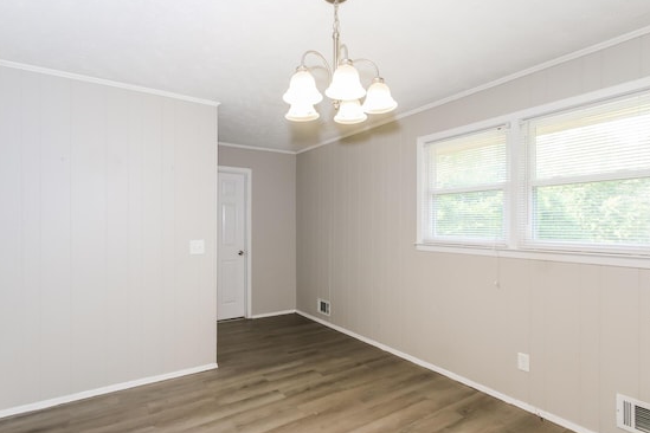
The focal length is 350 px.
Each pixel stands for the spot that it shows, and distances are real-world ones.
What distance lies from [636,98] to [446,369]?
2437 mm

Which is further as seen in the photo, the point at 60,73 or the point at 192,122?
the point at 192,122

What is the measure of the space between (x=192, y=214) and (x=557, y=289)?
2.95 m

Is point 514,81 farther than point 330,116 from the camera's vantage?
No

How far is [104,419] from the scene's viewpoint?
2.35 m

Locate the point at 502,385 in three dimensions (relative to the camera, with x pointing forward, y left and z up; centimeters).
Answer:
(273, -139, -133)

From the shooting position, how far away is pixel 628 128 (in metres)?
2.19

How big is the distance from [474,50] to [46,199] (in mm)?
3196

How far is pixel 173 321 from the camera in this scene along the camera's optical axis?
9.93ft

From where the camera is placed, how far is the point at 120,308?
280 cm

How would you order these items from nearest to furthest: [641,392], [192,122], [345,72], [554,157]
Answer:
[345,72] < [641,392] < [554,157] < [192,122]

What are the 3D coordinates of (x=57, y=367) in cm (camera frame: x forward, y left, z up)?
(254, 201, -114)

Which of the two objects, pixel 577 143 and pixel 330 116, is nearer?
pixel 577 143

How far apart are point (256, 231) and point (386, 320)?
2.36 m

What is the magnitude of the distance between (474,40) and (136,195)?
275 centimetres

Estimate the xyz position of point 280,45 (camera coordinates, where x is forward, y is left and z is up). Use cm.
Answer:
(224, 29, 108)

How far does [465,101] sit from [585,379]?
2248mm

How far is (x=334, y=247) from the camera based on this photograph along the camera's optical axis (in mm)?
4588

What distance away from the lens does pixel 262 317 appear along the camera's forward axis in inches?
200

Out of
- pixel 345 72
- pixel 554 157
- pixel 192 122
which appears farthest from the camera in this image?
pixel 192 122

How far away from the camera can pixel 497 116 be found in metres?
2.82

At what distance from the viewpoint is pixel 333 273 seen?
4.60 meters

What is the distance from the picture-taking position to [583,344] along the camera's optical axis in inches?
91.4
